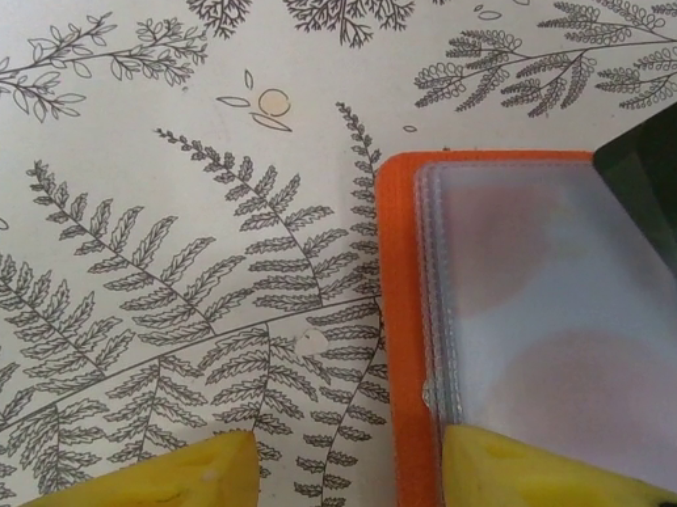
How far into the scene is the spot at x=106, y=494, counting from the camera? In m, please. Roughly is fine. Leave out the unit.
0.07
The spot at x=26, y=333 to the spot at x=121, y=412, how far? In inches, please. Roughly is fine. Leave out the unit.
1
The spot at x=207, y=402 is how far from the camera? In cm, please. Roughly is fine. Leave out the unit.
11
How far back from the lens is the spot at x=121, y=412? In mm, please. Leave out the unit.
108
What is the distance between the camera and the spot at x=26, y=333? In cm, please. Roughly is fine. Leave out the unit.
11
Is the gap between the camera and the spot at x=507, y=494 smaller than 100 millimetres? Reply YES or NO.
YES
